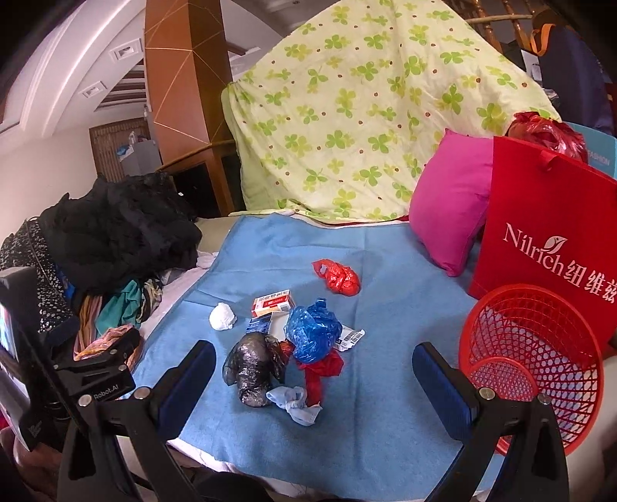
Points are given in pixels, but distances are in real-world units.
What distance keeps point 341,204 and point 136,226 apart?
0.80 meters

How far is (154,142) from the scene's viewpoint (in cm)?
335.5

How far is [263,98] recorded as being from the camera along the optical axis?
95.3 cm

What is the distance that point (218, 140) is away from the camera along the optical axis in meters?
1.01

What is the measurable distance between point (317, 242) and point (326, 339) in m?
0.52

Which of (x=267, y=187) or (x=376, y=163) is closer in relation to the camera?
(x=376, y=163)

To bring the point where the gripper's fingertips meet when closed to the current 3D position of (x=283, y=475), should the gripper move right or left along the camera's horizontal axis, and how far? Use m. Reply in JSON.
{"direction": "left", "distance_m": 0.039}

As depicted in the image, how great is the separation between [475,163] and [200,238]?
1.00m

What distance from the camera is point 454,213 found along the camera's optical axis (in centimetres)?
46.8

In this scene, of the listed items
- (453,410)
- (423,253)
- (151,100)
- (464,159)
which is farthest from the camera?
(151,100)

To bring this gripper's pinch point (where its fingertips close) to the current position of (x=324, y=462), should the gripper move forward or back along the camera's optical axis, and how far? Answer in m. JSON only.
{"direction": "forward", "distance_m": 0.105}

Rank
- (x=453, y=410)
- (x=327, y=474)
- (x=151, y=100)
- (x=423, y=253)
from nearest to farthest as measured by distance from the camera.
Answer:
1. (x=453, y=410)
2. (x=327, y=474)
3. (x=423, y=253)
4. (x=151, y=100)

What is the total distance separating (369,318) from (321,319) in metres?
0.14

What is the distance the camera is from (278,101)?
0.95m

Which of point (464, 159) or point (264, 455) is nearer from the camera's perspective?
point (264, 455)

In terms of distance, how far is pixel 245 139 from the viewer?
1.03m

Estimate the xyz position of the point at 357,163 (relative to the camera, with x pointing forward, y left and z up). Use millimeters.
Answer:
(986, -203, 492)

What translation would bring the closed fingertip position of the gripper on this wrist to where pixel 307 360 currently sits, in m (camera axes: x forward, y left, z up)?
(0.184, 0.009, -0.085)

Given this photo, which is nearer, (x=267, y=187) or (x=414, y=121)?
(x=414, y=121)

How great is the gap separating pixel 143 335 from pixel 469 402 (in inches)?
27.88

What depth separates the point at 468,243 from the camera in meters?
0.47

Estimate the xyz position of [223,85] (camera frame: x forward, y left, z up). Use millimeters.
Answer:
(968, 504, 1060)

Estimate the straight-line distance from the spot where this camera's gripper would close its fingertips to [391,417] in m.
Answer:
0.24

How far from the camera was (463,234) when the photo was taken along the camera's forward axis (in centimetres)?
46.3

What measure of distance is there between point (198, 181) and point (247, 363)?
1.10m

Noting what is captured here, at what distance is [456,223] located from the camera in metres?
0.47

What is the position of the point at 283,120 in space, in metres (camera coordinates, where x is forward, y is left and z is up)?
(0.984, 0.143, 0.743)
